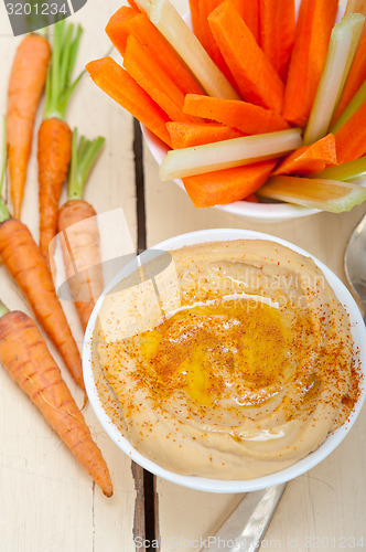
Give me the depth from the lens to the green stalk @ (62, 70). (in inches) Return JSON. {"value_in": 20.9}
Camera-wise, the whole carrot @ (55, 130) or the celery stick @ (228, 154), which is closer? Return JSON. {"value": "celery stick"}
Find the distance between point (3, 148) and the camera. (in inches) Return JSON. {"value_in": 20.5}
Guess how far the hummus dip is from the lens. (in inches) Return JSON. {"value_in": 17.4}
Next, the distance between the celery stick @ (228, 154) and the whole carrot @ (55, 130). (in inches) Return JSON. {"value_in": 4.5}
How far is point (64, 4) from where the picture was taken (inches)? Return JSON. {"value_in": 21.6}
